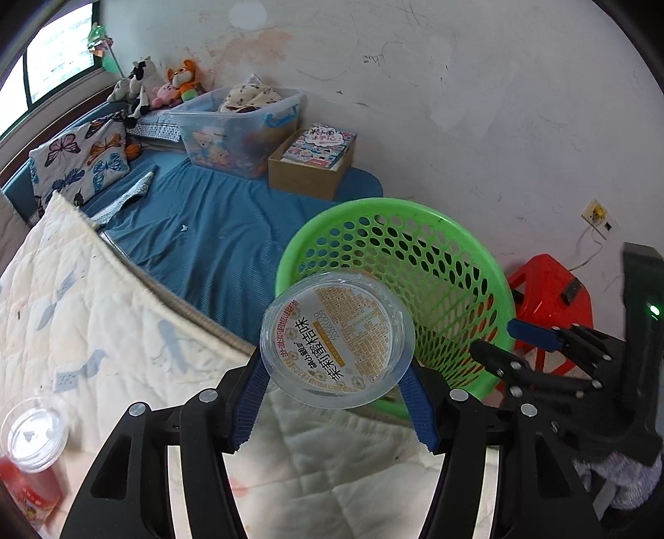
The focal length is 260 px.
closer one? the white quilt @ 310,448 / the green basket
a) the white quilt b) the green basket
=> a
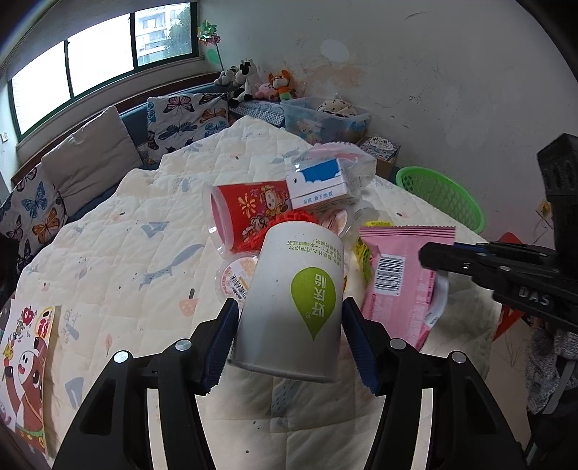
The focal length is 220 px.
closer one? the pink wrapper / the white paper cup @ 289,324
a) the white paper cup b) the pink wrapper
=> a
